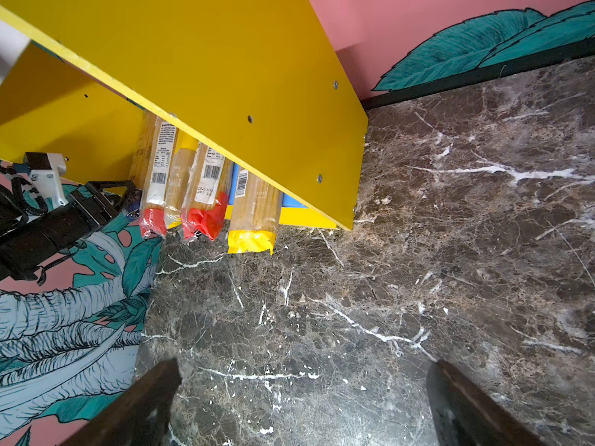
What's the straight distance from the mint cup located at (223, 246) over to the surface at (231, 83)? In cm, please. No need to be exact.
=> This photo doesn't show any mint cup.
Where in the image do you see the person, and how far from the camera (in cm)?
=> This photo doesn't show any person.
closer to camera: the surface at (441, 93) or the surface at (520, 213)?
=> the surface at (520, 213)
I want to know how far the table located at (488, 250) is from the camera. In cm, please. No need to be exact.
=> ~33 centimetres
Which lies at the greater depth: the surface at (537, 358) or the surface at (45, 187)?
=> the surface at (45, 187)
